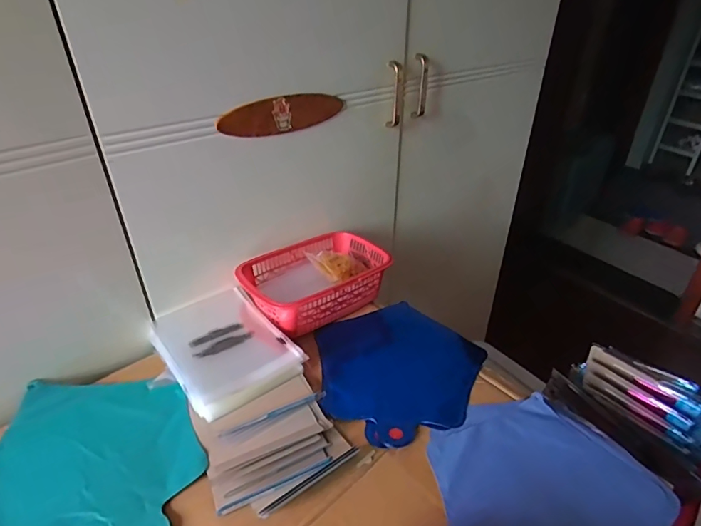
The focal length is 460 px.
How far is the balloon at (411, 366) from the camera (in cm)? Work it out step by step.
Endpoints: (320, 358), (486, 358)
Physical span ≈ 22.7 cm
Span in the image = 486 − 320 = 166 px
Depth = focal length × physical span / span in the image = 460 × 22.7 / 166 = 62.9 cm
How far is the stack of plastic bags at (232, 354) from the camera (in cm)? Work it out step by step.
Endpoints: (193, 409), (301, 349)
Physical span ≈ 16.1 cm
Span in the image = √((301 − 193)² + (409 − 349)²) = 124 px
Depth = focal length × physical span / span in the image = 460 × 16.1 / 124 = 59.7 cm
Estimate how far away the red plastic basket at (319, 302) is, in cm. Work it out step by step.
Endpoints: (255, 305), (391, 255)
Physical span ≈ 22.3 cm
Span in the image = √((391 − 255)² + (305 − 255)²) = 145 px
Depth = focal length × physical span / span in the image = 460 × 22.3 / 145 = 70.7 cm
